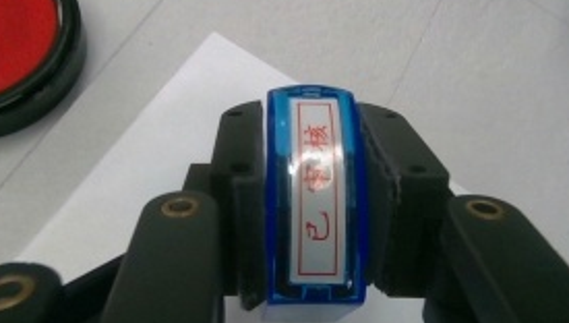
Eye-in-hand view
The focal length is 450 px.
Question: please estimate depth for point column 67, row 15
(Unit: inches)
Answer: 5.6 inches

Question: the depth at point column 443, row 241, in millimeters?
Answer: 78 millimeters

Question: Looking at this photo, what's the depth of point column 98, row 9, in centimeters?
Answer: 16.0 centimeters

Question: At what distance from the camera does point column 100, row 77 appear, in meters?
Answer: 0.150 meters

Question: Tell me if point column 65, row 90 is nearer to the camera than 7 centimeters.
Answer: no

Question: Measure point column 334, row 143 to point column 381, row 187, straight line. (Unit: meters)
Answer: 0.013 meters

